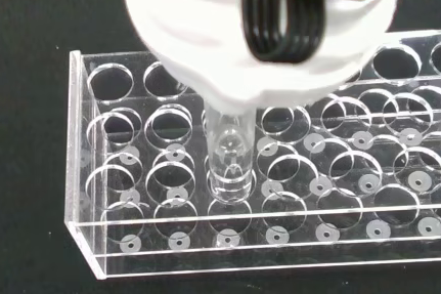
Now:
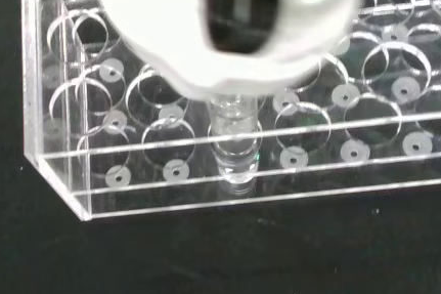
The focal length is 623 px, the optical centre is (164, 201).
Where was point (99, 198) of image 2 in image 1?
[113, 261]
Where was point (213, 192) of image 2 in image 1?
[210, 260]
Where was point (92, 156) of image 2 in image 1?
[112, 226]
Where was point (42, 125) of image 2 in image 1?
[79, 199]
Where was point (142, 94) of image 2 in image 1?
[156, 177]
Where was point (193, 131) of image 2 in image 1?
[196, 210]
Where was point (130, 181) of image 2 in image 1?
[140, 248]
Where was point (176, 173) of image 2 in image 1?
[179, 243]
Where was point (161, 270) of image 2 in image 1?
out of view
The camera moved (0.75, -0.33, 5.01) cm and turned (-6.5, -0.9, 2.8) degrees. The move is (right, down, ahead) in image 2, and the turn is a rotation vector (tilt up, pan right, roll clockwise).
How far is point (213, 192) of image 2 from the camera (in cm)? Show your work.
In image 1: (210, 260)
Lens distortion: small
Corrected for the turn = (210, 260) rotated by (6.5, 0.9, -2.8) degrees = (221, 187)
Parallax in x = 221 − 213 = 8 px, too small to triangulate
Depth by eye ≈ 25.2 cm
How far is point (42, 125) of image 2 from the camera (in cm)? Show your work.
In image 1: (79, 199)
Lens distortion: small
Corrected for the turn = (79, 199) rotated by (6.5, 0.9, -2.8) degrees = (87, 132)
Parallax in x = 87 − 42 = 45 px
Pixels from centre = 87 − 164 = -77 px
Depth = (focal length × move right − pixels from centre × move ahead) ÷ parallax = (623 × 0.75 − (-77) × 5.01) ÷ 45 = (467.25 − (-385.77)) ÷ 45 = 853.02 ÷ 45 = 19.0 cm
